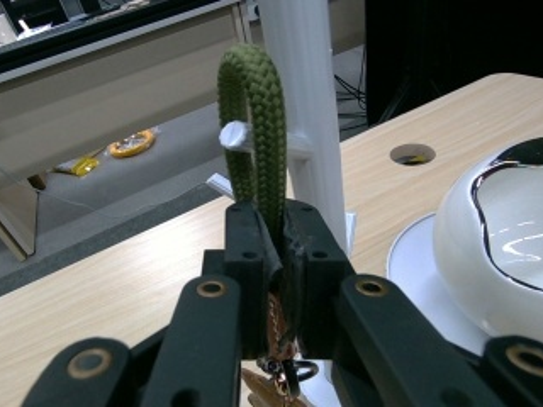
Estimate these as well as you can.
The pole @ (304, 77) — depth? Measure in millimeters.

118 millimeters

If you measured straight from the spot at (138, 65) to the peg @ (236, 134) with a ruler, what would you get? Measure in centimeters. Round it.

147 centimeters

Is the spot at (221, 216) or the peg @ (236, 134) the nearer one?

The peg @ (236, 134)

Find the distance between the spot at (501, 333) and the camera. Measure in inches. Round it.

8 inches

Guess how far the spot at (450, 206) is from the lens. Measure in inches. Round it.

9 inches

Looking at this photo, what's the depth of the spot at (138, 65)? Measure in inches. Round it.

55 inches

